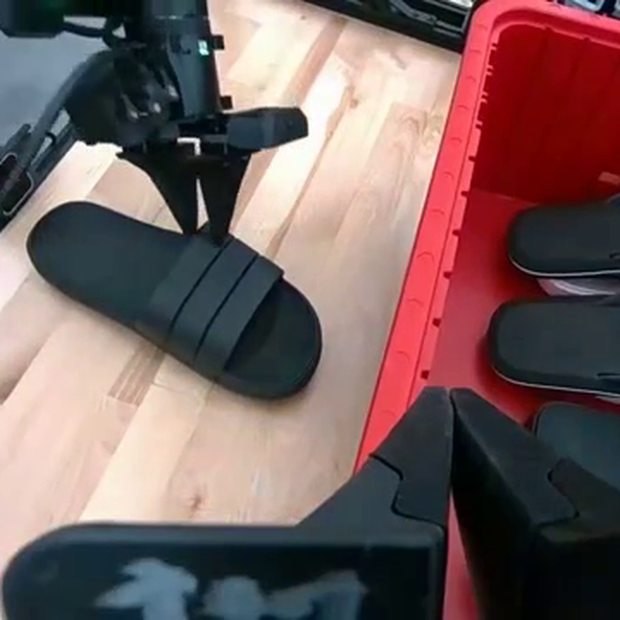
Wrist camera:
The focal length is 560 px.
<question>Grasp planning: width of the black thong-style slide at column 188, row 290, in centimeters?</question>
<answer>9.2 centimeters</answer>
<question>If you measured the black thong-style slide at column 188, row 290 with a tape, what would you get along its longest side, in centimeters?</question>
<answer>26.7 centimeters</answer>
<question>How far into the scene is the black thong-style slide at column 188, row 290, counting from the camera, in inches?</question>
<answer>16.8 inches</answer>
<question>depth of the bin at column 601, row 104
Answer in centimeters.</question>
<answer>48.7 centimeters</answer>
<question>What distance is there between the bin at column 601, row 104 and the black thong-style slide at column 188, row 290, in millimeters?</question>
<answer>385 millimeters</answer>
